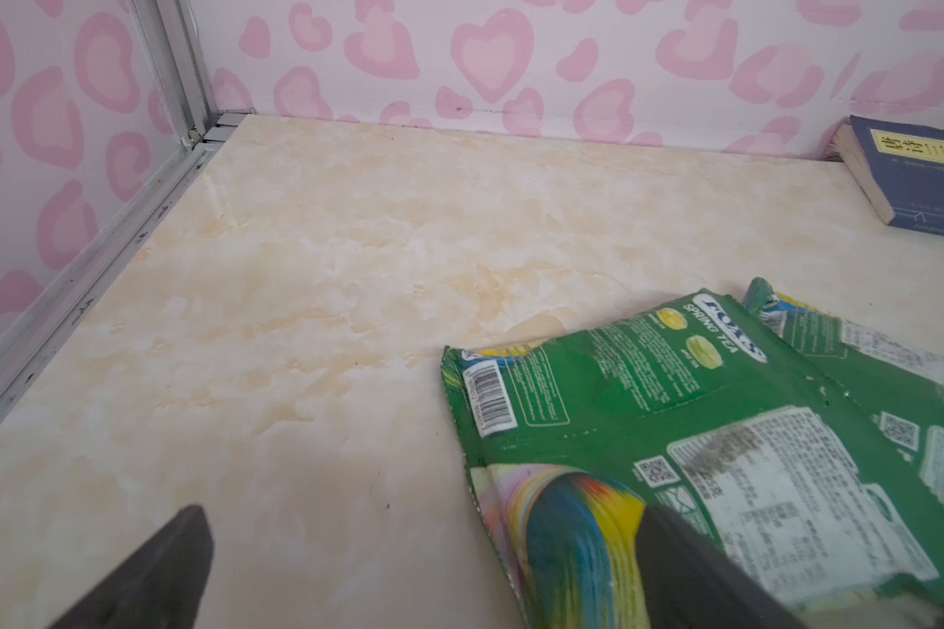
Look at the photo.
> Is the green snack seen at x=672, y=409 left or right of the gripper, and by how much (mm)? Number only. Positive means right.
+109
> Robot self-check: advance 100 mm in gripper direction; still short of the green snack seen at x=672, y=409? (Y/N)
N.
